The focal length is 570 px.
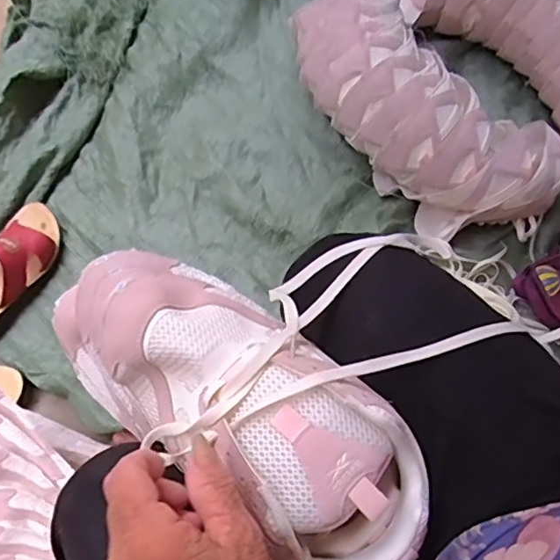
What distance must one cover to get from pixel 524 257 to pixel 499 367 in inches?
20.99

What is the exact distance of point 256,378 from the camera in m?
0.35

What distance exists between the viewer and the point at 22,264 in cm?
82.0

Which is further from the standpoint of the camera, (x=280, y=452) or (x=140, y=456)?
(x=280, y=452)

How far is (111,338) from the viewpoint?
0.36 meters

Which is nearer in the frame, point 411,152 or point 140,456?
point 140,456

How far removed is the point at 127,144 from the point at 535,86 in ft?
2.15

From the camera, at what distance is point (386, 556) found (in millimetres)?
317

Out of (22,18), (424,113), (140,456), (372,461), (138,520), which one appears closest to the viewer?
(138,520)

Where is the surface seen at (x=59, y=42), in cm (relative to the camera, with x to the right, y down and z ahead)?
(-34.4, -36.9, 97.0)

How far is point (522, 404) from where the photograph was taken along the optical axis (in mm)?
364

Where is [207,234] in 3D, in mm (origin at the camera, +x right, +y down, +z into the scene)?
(-107, -67, 883)

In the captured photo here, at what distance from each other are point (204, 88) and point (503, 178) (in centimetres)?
50.2

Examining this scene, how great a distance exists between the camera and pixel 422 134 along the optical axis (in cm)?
77.7

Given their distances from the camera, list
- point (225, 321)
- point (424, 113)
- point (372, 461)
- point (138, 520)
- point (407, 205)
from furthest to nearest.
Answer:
point (407, 205) → point (424, 113) → point (225, 321) → point (372, 461) → point (138, 520)

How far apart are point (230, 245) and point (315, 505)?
0.59m

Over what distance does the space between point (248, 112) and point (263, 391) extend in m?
0.69

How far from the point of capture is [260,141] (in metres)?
0.92

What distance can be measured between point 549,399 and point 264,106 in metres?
0.71

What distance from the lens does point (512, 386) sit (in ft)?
1.21

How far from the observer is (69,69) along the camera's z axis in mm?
966

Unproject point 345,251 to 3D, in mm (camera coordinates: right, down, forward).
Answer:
(48, -20, 418)
